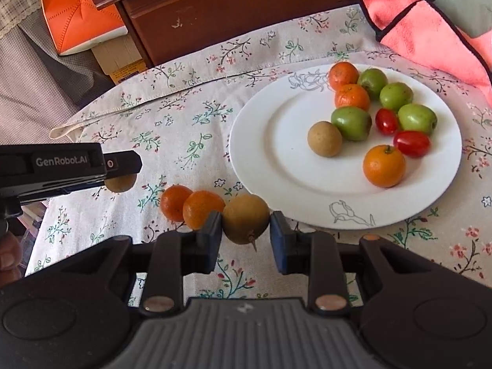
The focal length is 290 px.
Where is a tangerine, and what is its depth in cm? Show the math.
Location: (172, 199)
Edges: (168, 219), (179, 184)
Size in the image = sqrt((179 - 168)**2 + (219 - 184)**2) = 37 px
Physical size ~ 2.9 cm
Depth = focal length * physical size / size in the image = 290 * 2.9 / 37 = 22.7 cm
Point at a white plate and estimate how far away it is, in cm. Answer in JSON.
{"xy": [315, 190], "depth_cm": 21.3}
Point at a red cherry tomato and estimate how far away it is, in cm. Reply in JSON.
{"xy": [413, 144], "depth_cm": 19.9}
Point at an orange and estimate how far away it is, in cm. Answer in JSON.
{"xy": [385, 163], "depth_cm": 18.5}
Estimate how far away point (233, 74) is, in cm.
38.0
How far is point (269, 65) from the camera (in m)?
0.377
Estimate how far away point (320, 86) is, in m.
0.301
